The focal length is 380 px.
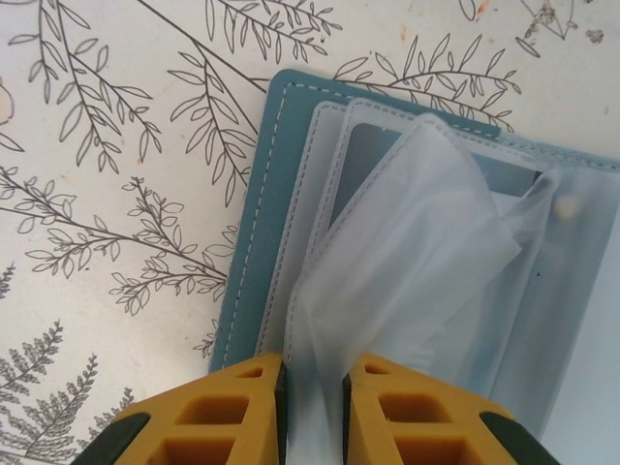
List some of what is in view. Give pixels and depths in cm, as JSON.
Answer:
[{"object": "open slate-blue bi-fold card holder", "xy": [262, 213], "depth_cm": 9.6}]

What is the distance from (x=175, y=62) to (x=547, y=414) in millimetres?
134

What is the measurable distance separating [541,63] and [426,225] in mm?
52

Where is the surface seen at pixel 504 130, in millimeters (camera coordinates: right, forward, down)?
(50, 99, -26)

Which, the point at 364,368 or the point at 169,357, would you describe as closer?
the point at 364,368

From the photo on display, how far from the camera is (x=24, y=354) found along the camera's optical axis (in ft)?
0.328

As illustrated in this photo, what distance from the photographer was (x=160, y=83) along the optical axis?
0.091 meters

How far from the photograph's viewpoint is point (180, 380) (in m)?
0.105

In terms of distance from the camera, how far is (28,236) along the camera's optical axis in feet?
0.310

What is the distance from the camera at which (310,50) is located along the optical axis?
92 mm

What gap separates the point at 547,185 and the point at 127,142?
0.356 feet

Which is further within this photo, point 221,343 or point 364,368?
point 221,343

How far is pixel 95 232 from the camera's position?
9.6 cm

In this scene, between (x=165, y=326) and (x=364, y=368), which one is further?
(x=165, y=326)

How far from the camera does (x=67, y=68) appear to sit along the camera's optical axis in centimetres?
8.8

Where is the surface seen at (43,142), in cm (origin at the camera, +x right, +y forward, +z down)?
(-6.4, 9.1, -2.1)

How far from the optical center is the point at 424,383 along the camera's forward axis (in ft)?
0.241

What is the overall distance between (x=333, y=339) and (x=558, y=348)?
2.49 inches
